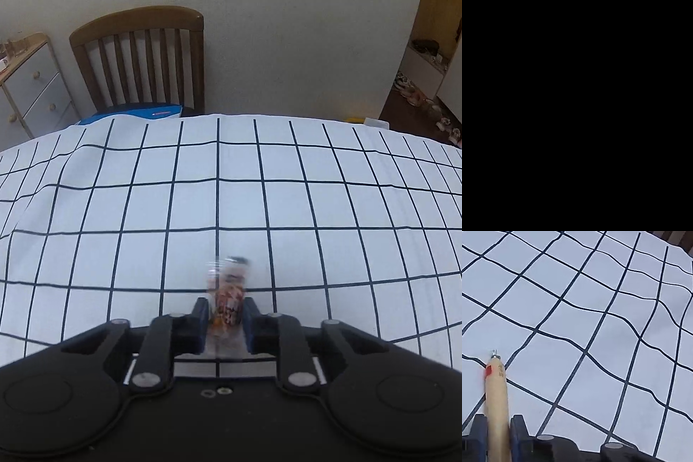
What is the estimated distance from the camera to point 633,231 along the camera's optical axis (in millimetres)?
365

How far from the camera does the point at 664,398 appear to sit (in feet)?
0.730

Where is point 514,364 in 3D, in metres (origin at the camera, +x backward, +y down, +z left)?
(-0.192, 0.011, 0.039)

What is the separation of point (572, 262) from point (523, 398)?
0.151m

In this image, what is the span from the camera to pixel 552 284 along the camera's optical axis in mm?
253

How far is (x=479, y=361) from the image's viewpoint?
0.184 meters

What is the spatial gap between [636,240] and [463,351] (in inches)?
10.08

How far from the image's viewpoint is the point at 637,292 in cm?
28.3

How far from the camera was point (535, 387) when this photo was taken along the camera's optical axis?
0.187 meters

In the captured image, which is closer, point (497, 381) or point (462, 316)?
point (497, 381)

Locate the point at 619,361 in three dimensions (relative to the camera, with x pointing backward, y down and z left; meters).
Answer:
(-0.226, 0.010, -0.030)

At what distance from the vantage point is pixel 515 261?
256 millimetres

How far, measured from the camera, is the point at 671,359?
25.1cm

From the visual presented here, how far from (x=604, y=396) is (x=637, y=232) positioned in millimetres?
245

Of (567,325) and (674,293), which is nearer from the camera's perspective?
(567,325)

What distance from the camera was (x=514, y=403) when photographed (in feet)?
0.573

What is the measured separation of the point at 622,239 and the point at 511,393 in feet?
0.795

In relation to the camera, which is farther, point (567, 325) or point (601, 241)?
point (601, 241)

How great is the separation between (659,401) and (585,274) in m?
0.129

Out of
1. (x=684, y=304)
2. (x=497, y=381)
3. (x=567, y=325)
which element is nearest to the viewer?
(x=497, y=381)

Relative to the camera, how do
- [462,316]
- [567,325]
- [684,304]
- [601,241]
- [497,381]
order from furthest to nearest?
[601,241] → [684,304] → [567,325] → [462,316] → [497,381]

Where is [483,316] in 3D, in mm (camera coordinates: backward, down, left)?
(-207, -21, 64)

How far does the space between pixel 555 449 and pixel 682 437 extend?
143 mm
